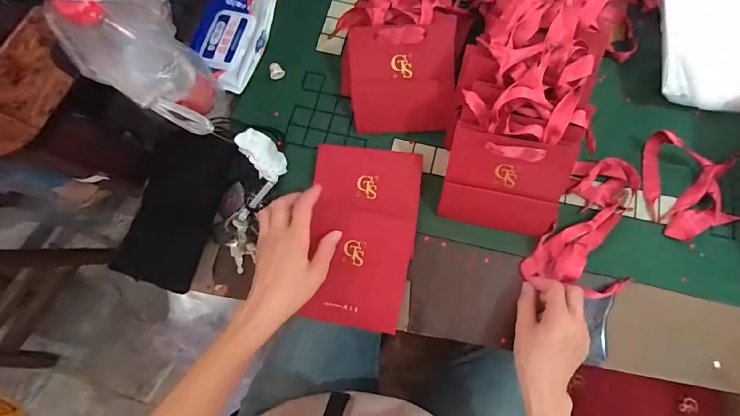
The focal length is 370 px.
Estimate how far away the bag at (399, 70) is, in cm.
50.9
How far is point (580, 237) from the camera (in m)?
0.456
